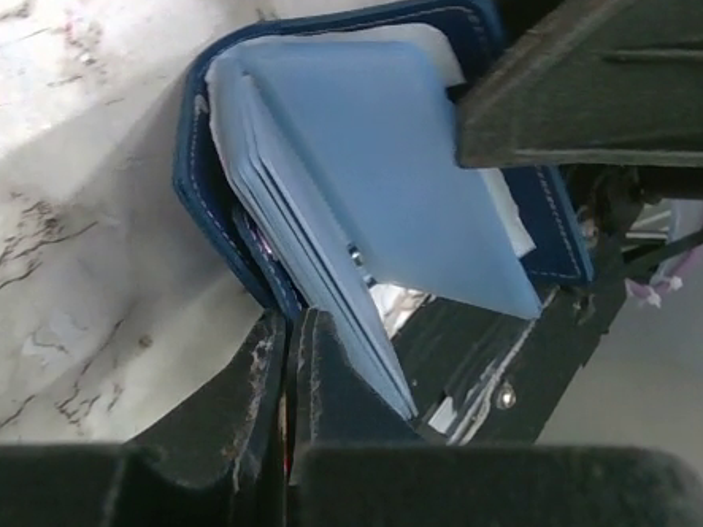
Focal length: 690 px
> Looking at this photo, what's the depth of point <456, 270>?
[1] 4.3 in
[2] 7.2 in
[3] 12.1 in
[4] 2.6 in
[2] 7.2 in
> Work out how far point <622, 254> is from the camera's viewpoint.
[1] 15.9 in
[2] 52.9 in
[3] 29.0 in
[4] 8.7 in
[1] 15.9 in
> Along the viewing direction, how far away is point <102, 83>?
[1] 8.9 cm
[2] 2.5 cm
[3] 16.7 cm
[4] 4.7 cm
[3] 16.7 cm
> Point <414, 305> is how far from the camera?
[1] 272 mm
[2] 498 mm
[1] 272 mm
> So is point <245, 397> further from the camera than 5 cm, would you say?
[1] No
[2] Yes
[2] Yes
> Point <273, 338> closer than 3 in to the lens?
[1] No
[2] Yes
[1] No
